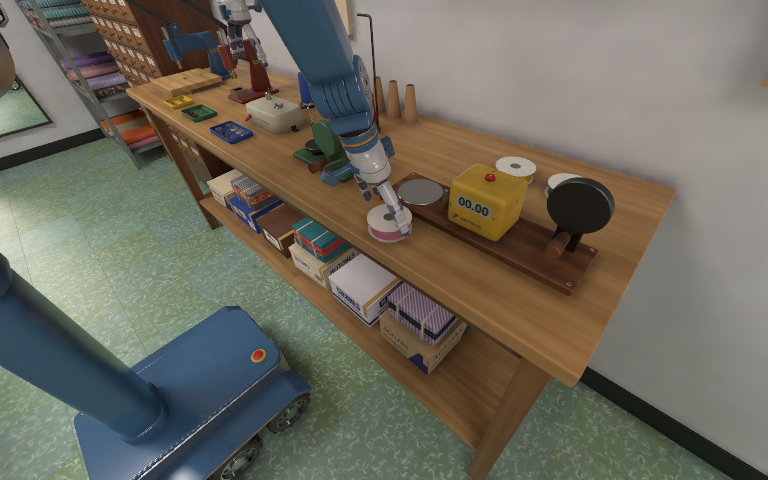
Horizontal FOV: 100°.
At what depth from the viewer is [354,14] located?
3.508 feet

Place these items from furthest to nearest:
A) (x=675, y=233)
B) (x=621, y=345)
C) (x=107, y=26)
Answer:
(x=107, y=26)
(x=621, y=345)
(x=675, y=233)

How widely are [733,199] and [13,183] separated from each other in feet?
13.85

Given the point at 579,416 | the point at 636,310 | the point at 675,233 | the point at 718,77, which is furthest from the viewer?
the point at 579,416

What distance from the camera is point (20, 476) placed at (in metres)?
1.10

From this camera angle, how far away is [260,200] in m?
1.56

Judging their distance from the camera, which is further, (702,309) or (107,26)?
(107,26)

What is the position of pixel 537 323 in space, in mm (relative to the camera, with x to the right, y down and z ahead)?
(228, 124, 479)

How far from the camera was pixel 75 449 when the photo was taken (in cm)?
115.3

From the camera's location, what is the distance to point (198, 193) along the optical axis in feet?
6.11

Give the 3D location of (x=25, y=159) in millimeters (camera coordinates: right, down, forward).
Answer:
(-3188, -716, 2870)

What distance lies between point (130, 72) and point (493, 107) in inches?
93.70

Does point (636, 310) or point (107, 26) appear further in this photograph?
point (107, 26)

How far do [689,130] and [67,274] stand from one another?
268.8 centimetres

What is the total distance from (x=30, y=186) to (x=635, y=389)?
4051 millimetres

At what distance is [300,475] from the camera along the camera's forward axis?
1.06 meters

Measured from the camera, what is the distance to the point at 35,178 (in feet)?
8.73

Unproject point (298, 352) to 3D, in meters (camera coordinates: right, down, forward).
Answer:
(-0.366, 0.482, 1.381)

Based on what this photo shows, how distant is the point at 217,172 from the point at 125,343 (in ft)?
3.57

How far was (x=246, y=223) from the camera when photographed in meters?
1.69

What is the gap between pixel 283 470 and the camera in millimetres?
1071

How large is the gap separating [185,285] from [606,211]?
6.113 ft

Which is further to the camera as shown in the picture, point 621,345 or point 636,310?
point 621,345
